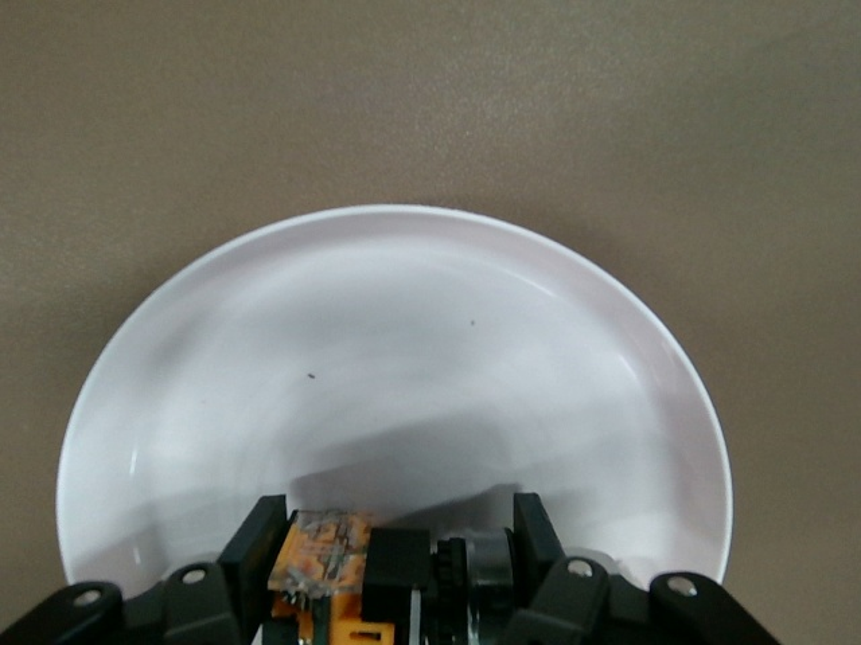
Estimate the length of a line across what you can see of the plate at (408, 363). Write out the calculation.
Physical span ≈ 16.2 cm
Opposite edges: (77, 402), (706, 391)
Span in pixels = sqrt((706 - 77)^2 + (402 - 391)^2) = 629 px
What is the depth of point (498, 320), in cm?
14.6
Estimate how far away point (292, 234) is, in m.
0.129
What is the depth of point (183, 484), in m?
0.154
